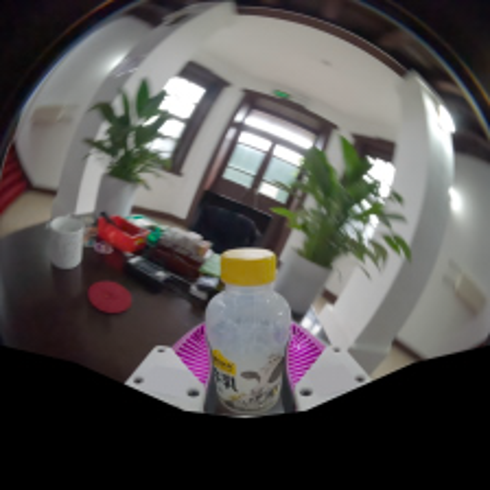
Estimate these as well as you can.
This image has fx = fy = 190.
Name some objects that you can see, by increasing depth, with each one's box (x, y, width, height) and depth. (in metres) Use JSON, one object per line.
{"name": "red round coaster", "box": [88, 282, 43, 31], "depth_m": 0.262}
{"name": "red plastic basket", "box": [98, 217, 51, 37], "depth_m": 0.421}
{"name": "green potted plant", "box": [85, 79, 86, 138], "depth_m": 0.437}
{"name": "green potted plant", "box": [271, 138, 140, 177], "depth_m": 0.507}
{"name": "black office chair", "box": [192, 206, 68, 48], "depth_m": 0.981}

